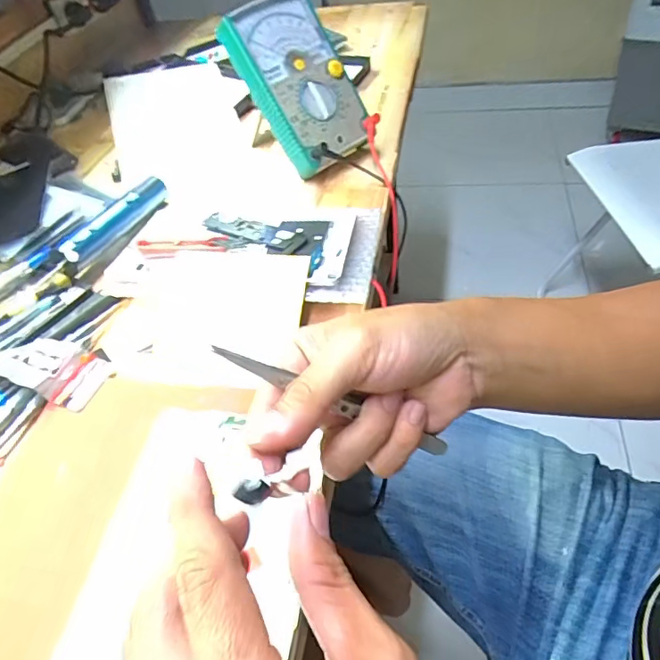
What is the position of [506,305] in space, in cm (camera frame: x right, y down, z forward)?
(9.6, -1.3, 27.4)

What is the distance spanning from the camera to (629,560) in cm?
37.0

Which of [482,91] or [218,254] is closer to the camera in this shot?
[218,254]

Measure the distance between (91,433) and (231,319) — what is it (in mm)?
132

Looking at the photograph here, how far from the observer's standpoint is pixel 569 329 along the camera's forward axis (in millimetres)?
276

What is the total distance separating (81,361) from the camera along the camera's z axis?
38.9 centimetres

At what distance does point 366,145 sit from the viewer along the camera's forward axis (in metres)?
0.590

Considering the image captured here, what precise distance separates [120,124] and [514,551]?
676 millimetres

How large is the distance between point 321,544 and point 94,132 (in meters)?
0.745

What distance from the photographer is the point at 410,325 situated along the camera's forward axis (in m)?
0.229

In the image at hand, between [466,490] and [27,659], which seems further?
[466,490]

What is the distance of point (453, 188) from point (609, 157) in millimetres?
822

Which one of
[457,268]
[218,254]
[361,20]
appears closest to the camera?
[218,254]

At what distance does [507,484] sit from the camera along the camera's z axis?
41.9 centimetres

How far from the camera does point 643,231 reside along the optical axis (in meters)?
1.041

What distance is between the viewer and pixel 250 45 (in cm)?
52.2

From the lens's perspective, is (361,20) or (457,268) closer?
(361,20)

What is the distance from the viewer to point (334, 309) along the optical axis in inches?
15.80

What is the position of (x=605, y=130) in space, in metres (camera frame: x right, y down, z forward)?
(1.190, -0.859, 2.200)

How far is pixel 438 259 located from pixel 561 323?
1.532 m

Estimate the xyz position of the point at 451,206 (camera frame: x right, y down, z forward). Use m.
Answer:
(0.427, -0.430, 1.774)

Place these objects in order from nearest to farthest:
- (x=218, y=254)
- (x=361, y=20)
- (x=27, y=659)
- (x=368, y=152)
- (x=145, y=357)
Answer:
(x=27, y=659), (x=145, y=357), (x=218, y=254), (x=368, y=152), (x=361, y=20)

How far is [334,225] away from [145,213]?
20.2 centimetres
